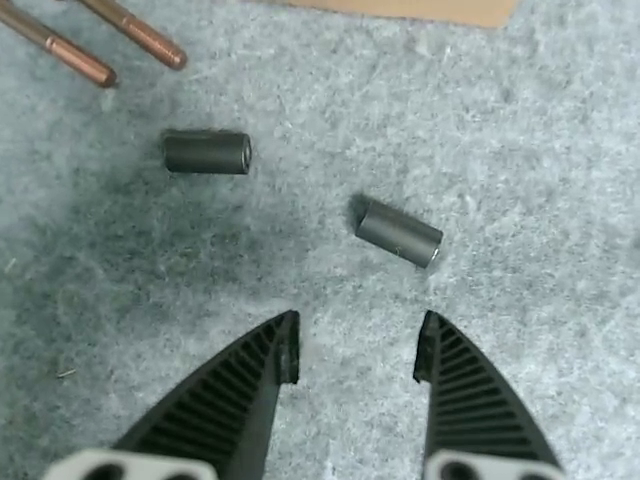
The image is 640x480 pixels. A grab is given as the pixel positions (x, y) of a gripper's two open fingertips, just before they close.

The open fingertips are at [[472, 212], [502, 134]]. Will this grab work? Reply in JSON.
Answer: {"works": false, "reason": "misses"}

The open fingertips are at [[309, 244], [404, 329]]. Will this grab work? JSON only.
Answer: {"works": false, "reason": "misses"}

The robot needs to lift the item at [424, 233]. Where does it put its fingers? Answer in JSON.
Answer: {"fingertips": [[377, 276], [415, 196]]}

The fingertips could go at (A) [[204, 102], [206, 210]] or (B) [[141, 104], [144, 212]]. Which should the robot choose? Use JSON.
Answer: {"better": "A", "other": "misses"}

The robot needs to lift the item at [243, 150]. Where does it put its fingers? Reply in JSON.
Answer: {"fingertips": [[207, 199], [212, 112]]}

